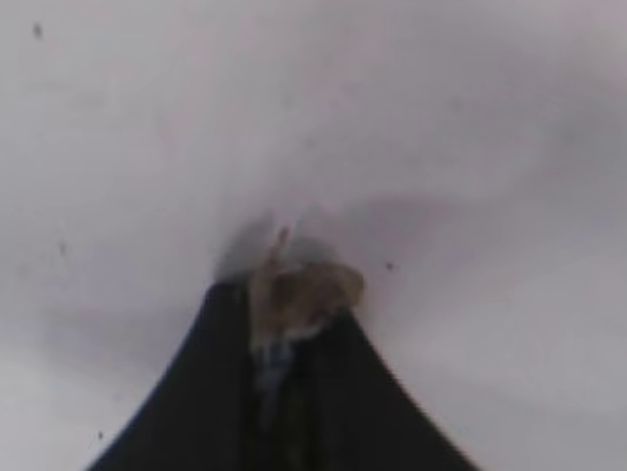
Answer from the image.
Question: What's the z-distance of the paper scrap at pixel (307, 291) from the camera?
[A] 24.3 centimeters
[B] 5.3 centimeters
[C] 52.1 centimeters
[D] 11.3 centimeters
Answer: D

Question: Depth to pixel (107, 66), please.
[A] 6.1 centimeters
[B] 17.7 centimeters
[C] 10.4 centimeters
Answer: C

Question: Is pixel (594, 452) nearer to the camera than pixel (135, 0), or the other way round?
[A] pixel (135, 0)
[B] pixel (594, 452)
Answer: A

